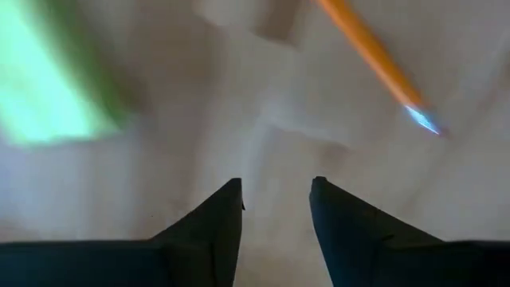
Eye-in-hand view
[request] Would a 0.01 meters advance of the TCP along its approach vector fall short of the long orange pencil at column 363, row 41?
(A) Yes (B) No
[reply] (A)
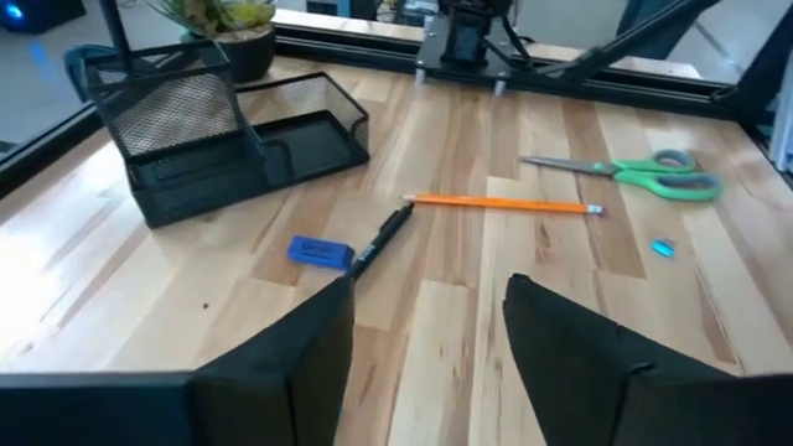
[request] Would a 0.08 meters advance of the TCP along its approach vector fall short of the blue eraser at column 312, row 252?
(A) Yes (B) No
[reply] (A)
